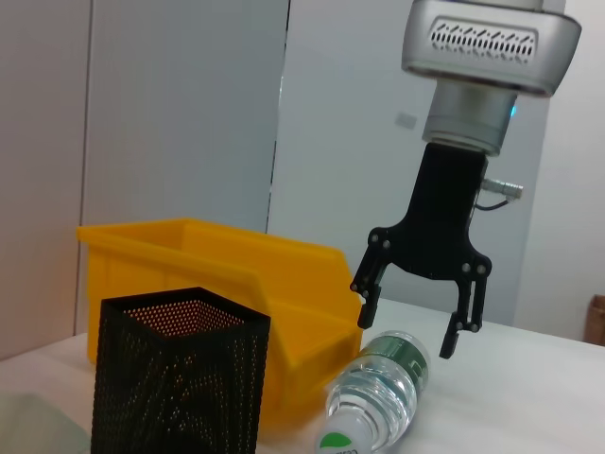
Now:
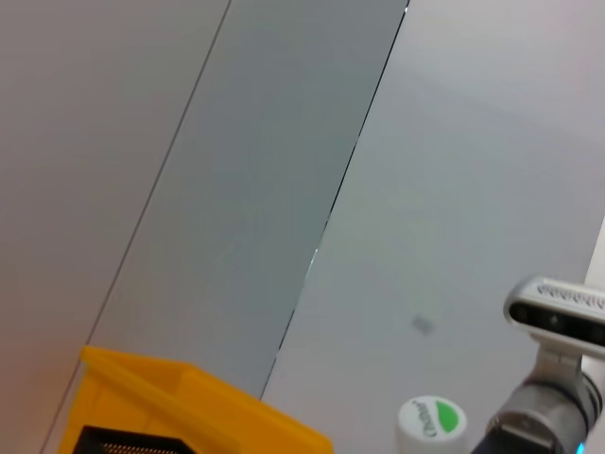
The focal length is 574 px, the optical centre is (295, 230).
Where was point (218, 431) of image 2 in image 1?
[234, 270]
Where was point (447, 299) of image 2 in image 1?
[426, 88]
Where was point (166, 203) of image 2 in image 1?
[110, 59]
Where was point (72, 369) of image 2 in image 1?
[75, 251]
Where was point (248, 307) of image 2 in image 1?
[229, 150]
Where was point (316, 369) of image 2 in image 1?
[311, 192]
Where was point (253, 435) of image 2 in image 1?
[268, 265]
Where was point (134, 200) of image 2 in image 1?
[74, 64]
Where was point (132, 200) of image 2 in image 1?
[72, 65]
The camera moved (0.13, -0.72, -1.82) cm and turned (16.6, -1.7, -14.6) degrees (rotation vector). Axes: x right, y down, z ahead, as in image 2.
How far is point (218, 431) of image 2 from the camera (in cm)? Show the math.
Match in image 1: (234, 270)
Lens distortion: small
With the camera's turn undone = (234, 270) rotated by (-16.6, 1.7, 14.6) degrees = (217, 427)
Disparity in y = 427 − 431 = -4 px, too small to triangulate
Estimated depth ≈ 39.5 cm
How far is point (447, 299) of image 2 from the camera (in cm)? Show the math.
Match in image 1: (426, 88)
Lens distortion: small
With the camera's turn undone = (426, 88) rotated by (-16.6, 1.7, 14.6) degrees = (451, 294)
Disparity in y = 294 − 299 = -5 px, too small to triangulate
Estimated depth ≈ 89.5 cm
